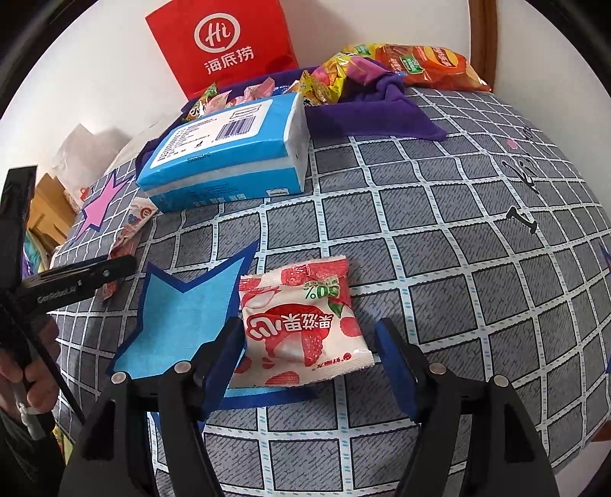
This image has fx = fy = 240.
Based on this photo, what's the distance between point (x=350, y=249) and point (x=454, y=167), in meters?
0.126 meters
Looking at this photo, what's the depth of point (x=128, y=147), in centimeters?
42.2 centimeters
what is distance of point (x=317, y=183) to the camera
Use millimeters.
184 millimeters
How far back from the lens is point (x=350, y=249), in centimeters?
14.7 centimeters
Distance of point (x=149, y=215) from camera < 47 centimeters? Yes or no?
yes
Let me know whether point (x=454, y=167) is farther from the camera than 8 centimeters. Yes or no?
yes
